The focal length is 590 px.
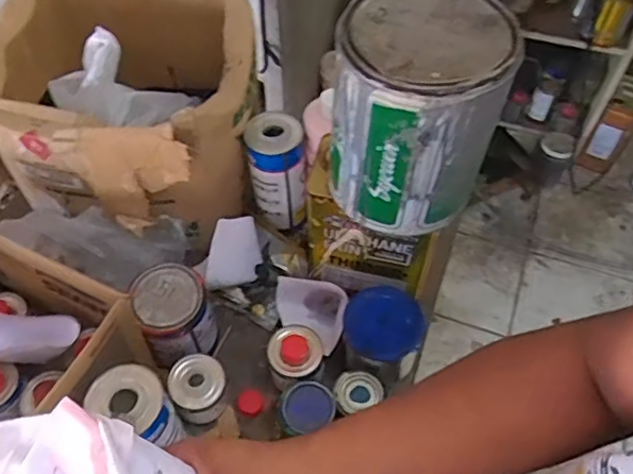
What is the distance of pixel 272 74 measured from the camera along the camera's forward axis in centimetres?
147.2

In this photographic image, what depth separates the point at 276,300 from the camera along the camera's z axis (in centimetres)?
88.2

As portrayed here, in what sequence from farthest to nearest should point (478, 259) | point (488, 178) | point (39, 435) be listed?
point (488, 178) > point (478, 259) > point (39, 435)

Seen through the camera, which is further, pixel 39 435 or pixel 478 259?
pixel 478 259

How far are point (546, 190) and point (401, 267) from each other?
4.424 ft

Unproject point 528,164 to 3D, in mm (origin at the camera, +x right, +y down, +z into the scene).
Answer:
(692, -239, 1997)

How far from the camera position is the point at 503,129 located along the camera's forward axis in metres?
1.982

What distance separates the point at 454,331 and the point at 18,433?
1397 mm

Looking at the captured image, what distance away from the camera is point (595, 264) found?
1.799 m

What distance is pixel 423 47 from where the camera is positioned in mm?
539

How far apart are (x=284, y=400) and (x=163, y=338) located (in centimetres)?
17.6

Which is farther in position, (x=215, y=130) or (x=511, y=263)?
(x=511, y=263)

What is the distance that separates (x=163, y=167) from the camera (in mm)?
734

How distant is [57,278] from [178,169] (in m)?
0.205

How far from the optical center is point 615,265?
1807 millimetres

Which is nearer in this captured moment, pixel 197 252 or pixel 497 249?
pixel 197 252

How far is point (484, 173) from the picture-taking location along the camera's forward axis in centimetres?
196.6

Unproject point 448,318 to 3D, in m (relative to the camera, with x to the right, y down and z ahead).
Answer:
(0.363, 0.225, 1.668)

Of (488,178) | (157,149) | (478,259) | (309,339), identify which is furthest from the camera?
(488,178)

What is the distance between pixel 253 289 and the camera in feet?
2.950

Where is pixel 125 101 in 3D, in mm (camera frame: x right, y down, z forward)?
(-276, -195, 834)

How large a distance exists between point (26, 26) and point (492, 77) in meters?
0.699

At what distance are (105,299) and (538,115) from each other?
1695 millimetres
